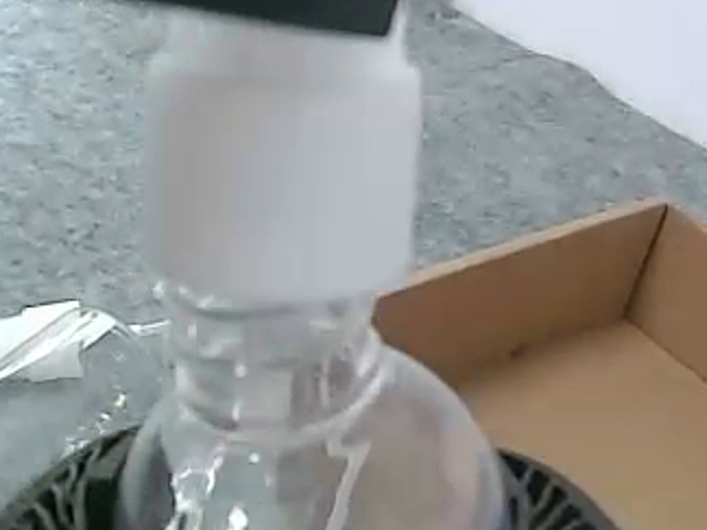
(1) what depth is pixel <334, 487> at
Report lengths in metres. Number only.
Solution: 0.103
(2) For this image, determine the depth of pixel <208, 75>. Report lengths in metres. Number only.
Solution: 0.090
(3) What's the camera depth reading for pixel <522, 509>? Report lengths in metres. Number only.
Solution: 0.112
(4) Estimate the distance between the camera and pixel <3, 57>. Report lengths in metres. Number only.
Solution: 0.445
(5) distance camera pixel <457, 79>
Report lengths in metres. Number only.
Solution: 0.511
(6) Say whether pixel <25, 302> is located less than 0.6 m from the camera that shot this. Reply YES or NO.
Solution: YES
(7) Can you tell how far pixel <588, 528> is from the camera? Report lengths in metres. Number only.
Solution: 0.107
(8) Using depth, how far is pixel <25, 302> from pixel <522, 509>? Report lengths in metres. Number only.
Solution: 0.246
